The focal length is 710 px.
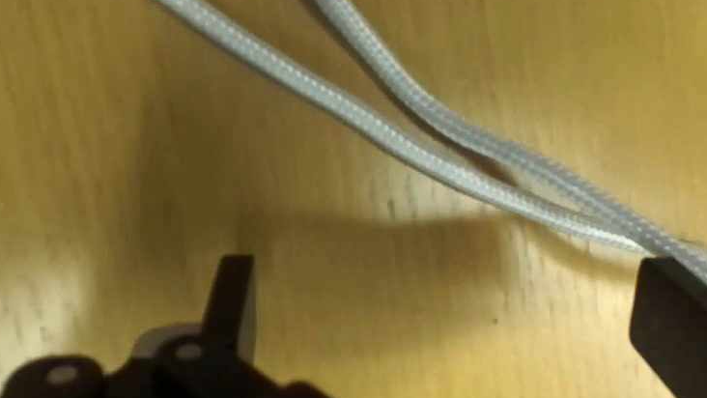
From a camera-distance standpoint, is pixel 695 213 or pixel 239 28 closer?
pixel 239 28

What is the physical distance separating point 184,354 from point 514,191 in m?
0.101

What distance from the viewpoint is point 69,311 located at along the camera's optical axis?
0.163 metres

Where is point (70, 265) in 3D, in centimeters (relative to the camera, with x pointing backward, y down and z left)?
(-16.2, 1.5, 6.6)

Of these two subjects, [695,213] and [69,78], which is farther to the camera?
[695,213]

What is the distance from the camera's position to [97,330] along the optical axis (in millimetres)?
165

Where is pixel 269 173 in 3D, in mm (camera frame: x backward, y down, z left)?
(-171, -6, 20)

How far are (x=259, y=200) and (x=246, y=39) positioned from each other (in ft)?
0.126

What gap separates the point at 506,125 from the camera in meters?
0.185

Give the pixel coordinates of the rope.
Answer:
(348, 109)

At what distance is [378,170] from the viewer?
0.582 ft

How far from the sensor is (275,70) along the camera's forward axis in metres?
0.165

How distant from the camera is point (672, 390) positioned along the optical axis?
0.148 metres

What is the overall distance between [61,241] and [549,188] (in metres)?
0.123

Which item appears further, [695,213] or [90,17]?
[695,213]

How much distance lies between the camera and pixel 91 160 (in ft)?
0.524

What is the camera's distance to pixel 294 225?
0.570 ft

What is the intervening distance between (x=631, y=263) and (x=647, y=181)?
0.075ft
